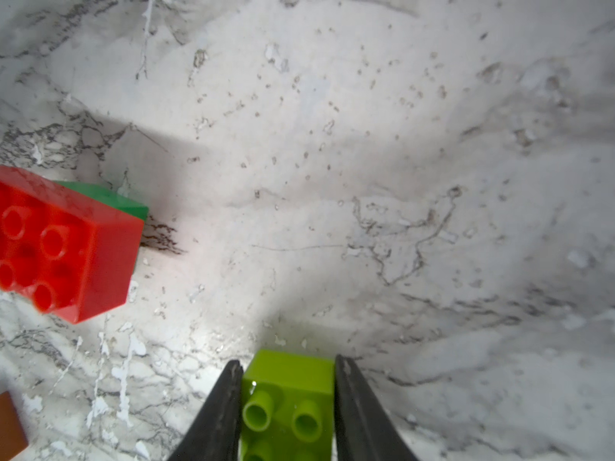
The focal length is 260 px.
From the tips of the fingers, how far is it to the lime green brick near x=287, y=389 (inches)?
Approximately 0.7 in.
